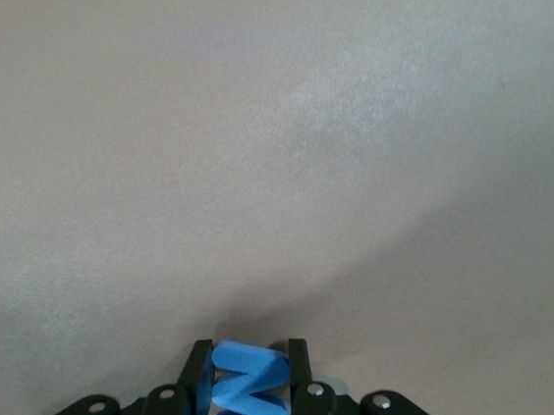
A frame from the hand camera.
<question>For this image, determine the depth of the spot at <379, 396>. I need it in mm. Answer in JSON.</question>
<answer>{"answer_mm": 107}</answer>
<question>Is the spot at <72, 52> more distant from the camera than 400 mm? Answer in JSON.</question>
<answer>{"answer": false}</answer>
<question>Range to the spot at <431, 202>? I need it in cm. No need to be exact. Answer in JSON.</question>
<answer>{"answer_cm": 17}</answer>
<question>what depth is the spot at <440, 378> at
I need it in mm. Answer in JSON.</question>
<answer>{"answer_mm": 171}</answer>
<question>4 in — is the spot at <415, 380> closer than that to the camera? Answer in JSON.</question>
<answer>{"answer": false}</answer>
